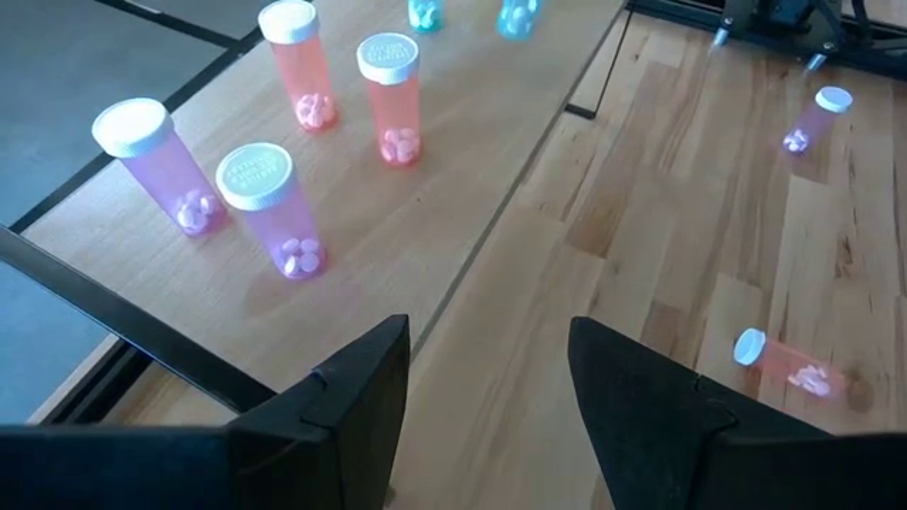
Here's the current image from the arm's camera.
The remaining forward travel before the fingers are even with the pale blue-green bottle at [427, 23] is 242 mm.
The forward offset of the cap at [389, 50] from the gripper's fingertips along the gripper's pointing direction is 119 mm.
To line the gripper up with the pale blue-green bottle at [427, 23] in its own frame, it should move 30 mm to the left and 99 mm up.
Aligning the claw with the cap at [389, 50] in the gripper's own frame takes 40 mm to the left and 73 mm up.
